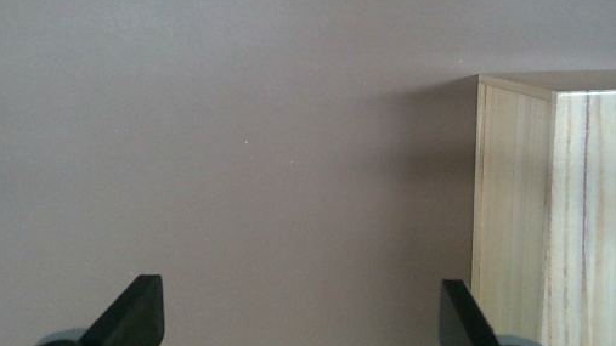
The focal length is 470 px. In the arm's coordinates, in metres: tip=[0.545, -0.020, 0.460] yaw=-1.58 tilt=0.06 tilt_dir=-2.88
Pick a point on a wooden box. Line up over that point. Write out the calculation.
Wooden box: at (597, 199)
Going straight down, the gripper lands at: (319, 126)
Error right in the image ≈ 0.256 m
Error up in the image ≈ -0.045 m
Image right, in the arm's axes = (cos(yaw), sin(yaw)) = (cos(-1.58), sin(-1.58)) = (-0.009, -1.000)
Image up, in the arm's axes = (-sin(yaw), cos(yaw)) = (1.000, -0.009)
Move = error right × image right + error up × image up = 0.256 × (-0.009, -1.000) + (-0.045) × (1.000, -0.009) = (-0.047, -0.256) m
New position = tip + move = (0.545, -0.020) + (-0.047, -0.256) = (0.498, -0.276) m
Length of the move = √((-0.047)² + (-0.256)²) = 0.260 m
Already lined up (within 0.02 m)? 0.260 ≥ 0.02, so no
